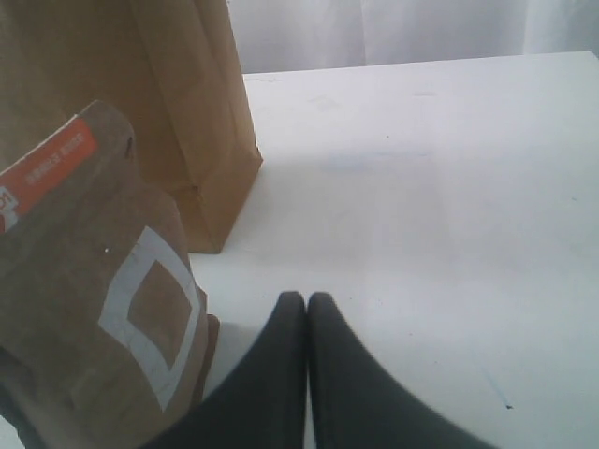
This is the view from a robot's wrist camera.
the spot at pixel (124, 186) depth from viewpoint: 23 cm
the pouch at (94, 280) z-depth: 20 cm
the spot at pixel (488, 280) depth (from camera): 33 cm
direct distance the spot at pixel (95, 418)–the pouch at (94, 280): 5 cm
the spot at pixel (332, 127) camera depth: 54 cm
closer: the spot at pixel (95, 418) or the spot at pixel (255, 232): The spot at pixel (95, 418)
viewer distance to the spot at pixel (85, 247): 20 cm
